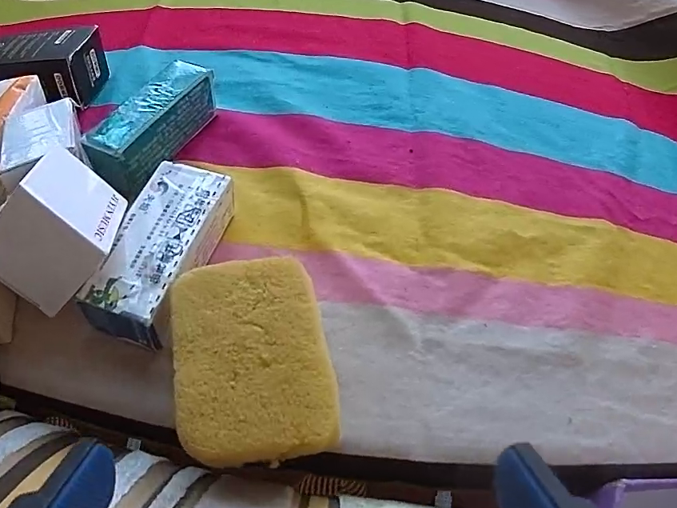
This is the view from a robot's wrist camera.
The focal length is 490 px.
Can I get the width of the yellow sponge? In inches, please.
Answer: 1.9 inches.
